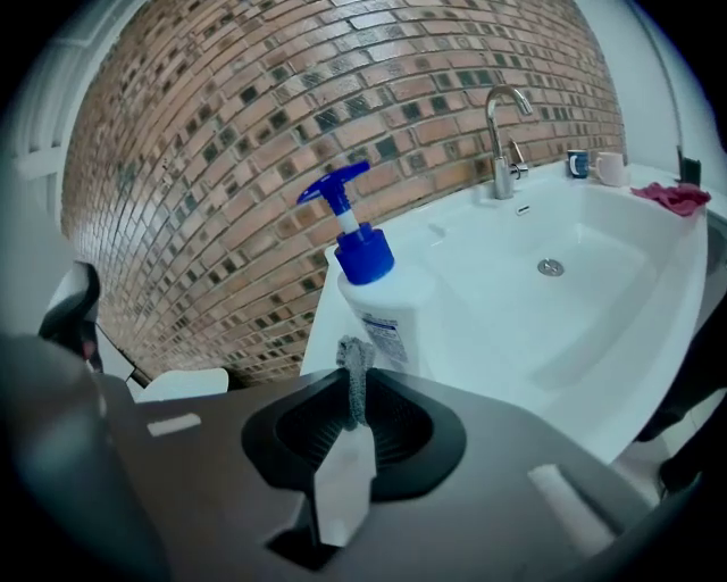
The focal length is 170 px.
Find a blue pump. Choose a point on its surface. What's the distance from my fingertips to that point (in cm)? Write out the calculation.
Where the fingertips would meet: at (349, 367), depth ~ 10.7 cm
Blue pump: at (365, 255), depth ~ 8.6 cm
Ahead = object depth - fingertip depth = 8.6 - 10.7 = -2.1 cm
Right of the fingertips ~ 0.9 cm
Down from the fingertips ~ -6.9 cm
Distance = sqrt(ahead**2 + right**2 + down**2) = sqrt((-2.1)**2 + 0.9**2 + (-6.9)**2) = 7.3 cm
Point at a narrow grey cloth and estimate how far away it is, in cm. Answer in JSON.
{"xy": [354, 356], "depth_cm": 10.6}
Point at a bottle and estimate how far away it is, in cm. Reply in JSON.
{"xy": [390, 293], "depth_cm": 8.4}
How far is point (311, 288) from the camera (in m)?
0.53
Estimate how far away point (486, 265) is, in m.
0.26
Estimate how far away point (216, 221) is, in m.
0.40
